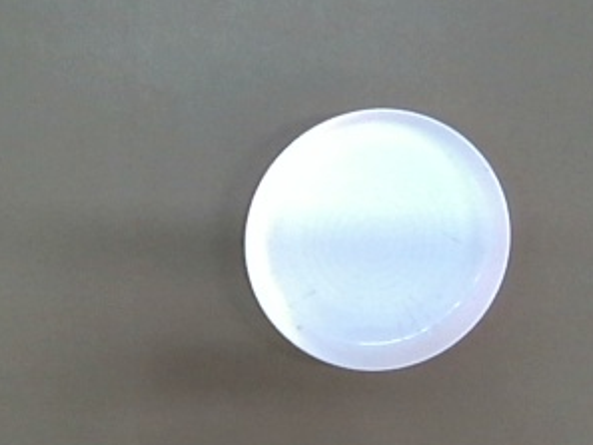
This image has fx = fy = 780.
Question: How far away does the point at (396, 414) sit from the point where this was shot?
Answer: approximately 57.8 centimeters

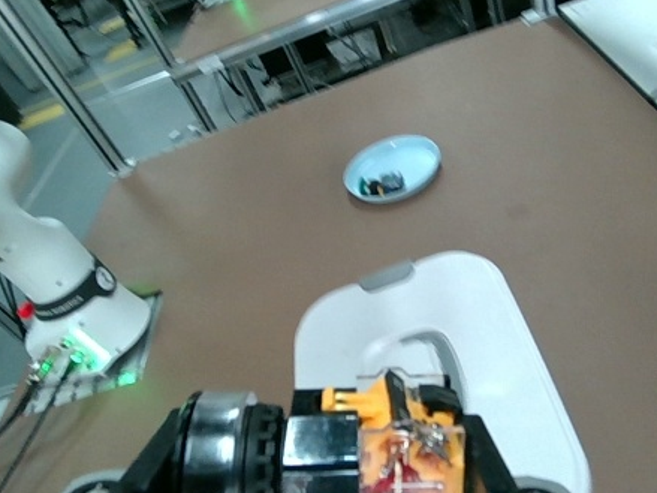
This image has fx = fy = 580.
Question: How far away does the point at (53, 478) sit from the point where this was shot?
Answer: approximately 85.6 centimeters

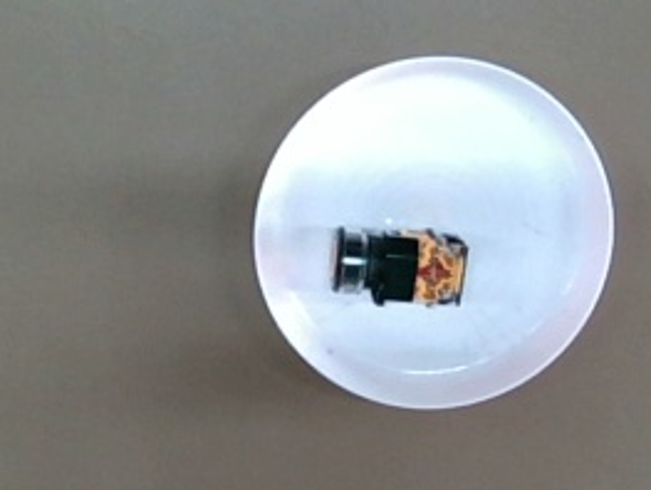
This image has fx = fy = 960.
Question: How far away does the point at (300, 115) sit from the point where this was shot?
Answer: approximately 49.5 centimeters

